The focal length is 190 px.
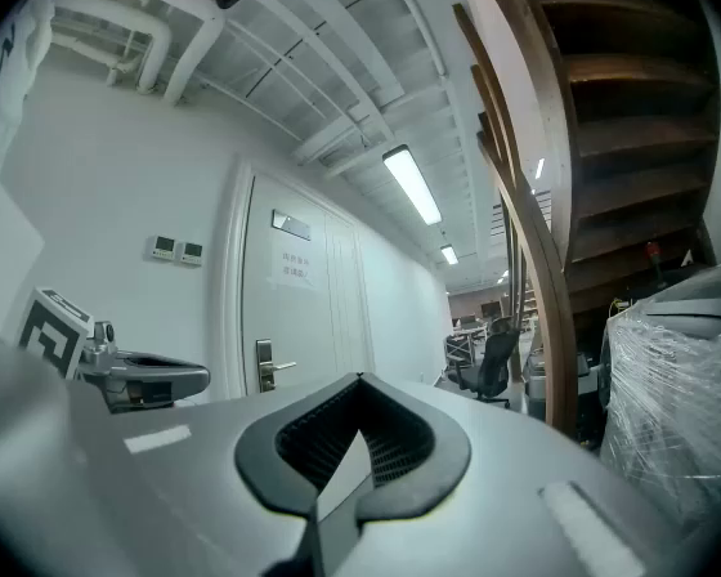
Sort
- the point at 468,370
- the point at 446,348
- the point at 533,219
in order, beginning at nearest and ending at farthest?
the point at 533,219, the point at 468,370, the point at 446,348

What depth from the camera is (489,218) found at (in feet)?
6.846

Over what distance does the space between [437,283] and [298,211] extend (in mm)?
3367

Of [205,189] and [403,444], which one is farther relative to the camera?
[205,189]

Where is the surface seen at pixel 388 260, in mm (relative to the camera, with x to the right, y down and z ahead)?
(293, -294, 2025)

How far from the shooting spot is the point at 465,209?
89.19 inches

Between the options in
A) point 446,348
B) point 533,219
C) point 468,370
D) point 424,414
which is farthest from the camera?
point 446,348

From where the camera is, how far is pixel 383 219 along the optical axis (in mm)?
2176

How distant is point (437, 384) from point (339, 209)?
2693 mm

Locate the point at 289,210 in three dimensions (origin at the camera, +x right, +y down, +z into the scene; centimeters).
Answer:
(-41.1, -44.5, 103.0)

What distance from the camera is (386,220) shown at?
2.278 meters

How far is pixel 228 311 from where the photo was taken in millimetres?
668

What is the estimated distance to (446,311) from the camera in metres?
3.909

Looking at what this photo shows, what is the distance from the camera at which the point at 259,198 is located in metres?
0.878

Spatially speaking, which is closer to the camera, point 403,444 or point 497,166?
point 403,444

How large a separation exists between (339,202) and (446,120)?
1.041 meters

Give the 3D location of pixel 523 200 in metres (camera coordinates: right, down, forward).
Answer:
(0.881, -0.476, 0.805)

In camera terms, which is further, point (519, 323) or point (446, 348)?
point (446, 348)

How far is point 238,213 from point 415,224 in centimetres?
233.4

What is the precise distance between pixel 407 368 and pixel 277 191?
1885 mm

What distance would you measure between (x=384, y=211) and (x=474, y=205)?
1.056 m

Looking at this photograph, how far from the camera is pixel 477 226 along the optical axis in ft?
7.653

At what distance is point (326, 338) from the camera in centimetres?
107.6
